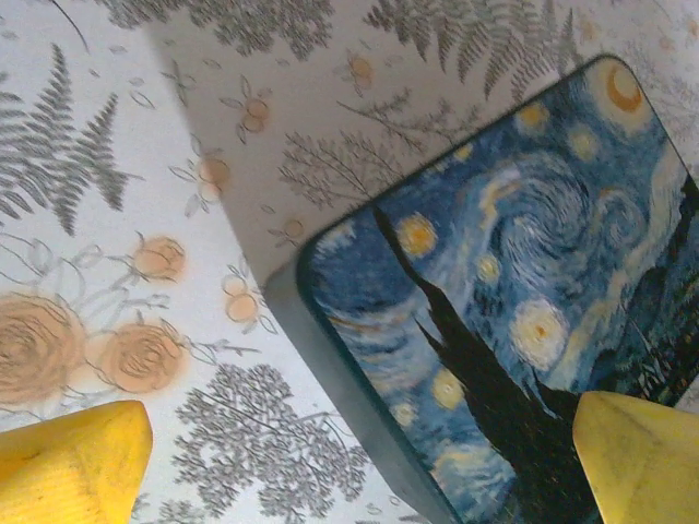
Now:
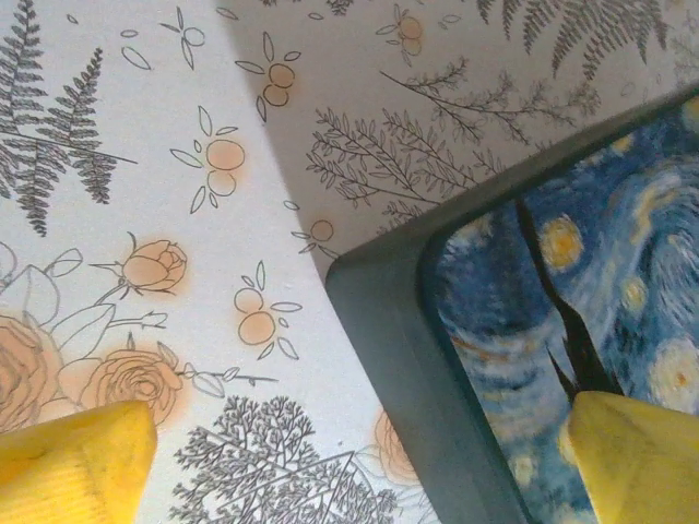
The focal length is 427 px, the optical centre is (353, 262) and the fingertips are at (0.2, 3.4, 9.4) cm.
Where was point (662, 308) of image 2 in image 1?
[516, 277]
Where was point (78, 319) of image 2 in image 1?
[98, 300]
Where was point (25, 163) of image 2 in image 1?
[58, 180]
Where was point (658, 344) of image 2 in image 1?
[515, 306]
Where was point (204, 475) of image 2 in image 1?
[200, 429]
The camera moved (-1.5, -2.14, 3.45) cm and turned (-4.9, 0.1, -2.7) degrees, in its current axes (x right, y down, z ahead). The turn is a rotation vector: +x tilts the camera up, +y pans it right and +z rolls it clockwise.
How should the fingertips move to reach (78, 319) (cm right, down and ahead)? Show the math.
Same point in image 1: (98, 300)
Lens distortion: small
Without the rotation = (98, 300) rotated by (4.9, -0.1, 2.7) degrees = (97, 251)
Disparity in y = 251 - 319 = -68 px
Pixels from centre = 251 - 262 = -11 px
Depth = (focal length × move down - pixels from centre × move ahead) / disparity = (427 × (-2.14) - (-11) × 3.45) / (-68) = (-913.78 - (-37.95)) / (-68) = -875.83 / (-68) = 12.9 cm
Right of the camera = (x - centre x) × depth / focal length = (78 - 353) × 12.9 / 427 = -8.3 cm
Down from the camera = (y - centre y) × depth / focal length = (319 - 262) × 12.9 / 427 = 1.7 cm
Offset = (right, down, depth) - fingertips = (-8.3, 1.7, 12.9) - (0.2, 3.4, 9.4) = (-8.5, -1.7, 3.5) cm
Is that point where the fingertips would close? no
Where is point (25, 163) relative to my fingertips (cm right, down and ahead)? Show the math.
Same point in image 1: (58, 180)
Lens distortion: small
Without the rotation = (58, 180) rotated by (4.9, -0.1, 2.7) degrees = (56, 127)
Disparity in y = 127 - 163 = -36 px
Pixels from centre = 127 - 262 = -135 px
Depth = (focal length × move down - pixels from centre × move ahead) / disparity = (427 × (-2.14) - (-135) × 3.45) / (-36) = (-913.78 - (-465.75)) / (-36) = -448.03 / (-36) = 12.4 cm
Right of the camera ≈ -9.7 cm
Down from the camera ≈ -2.9 cm
Offset = (right, down, depth) - fingertips = (-9.7, -2.9, 12.4) - (0.2, 3.4, 9.4) = (-9.9, -6.3, 3.0) cm
Is that point where the fingertips would close? no
